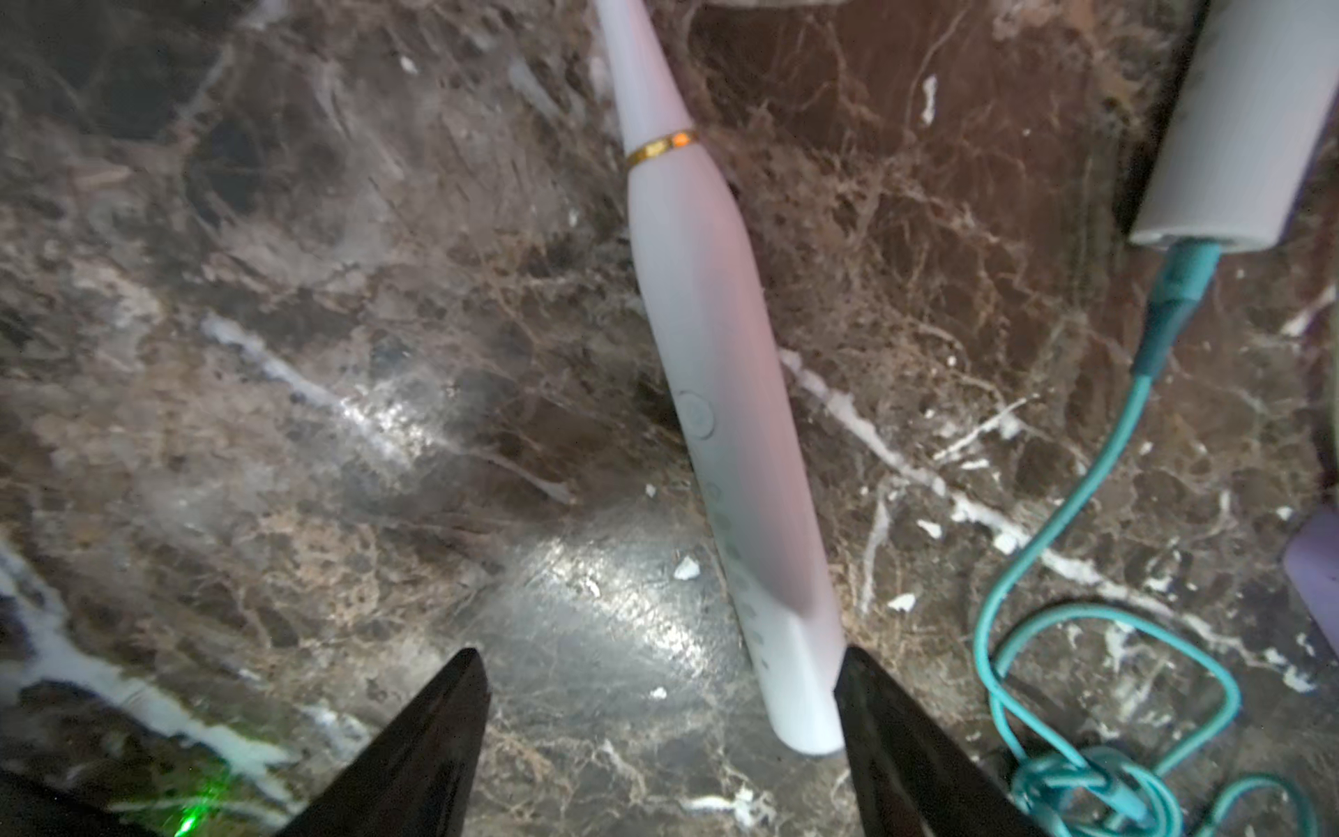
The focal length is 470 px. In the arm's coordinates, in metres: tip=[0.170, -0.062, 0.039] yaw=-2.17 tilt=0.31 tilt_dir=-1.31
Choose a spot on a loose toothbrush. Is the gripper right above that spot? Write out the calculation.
Loose toothbrush: at (717, 405)
Going straight down, the gripper lands at: (634, 584)
Offset right in the image ≈ 0.014 m
Offset up in the image ≈ 0.050 m
Image right, in the arm's axes = (cos(yaw), sin(yaw)) = (cos(-2.17), sin(-2.17)) = (-0.564, -0.826)
Image up, in the arm's axes = (-sin(yaw), cos(yaw)) = (0.826, -0.564)
Move = offset right × image right + offset up × image up = 0.014 × (-0.564, -0.826) + 0.050 × (0.826, -0.564) = (0.033, -0.040) m
Goal = tip + move = (0.170, -0.062) + (0.033, -0.040) = (0.203, -0.102) m
Distance to move = √(0.033² + (-0.040)²) = 0.052 m
Lined up (within 0.02 m)? 0.052 ≥ 0.02, so no
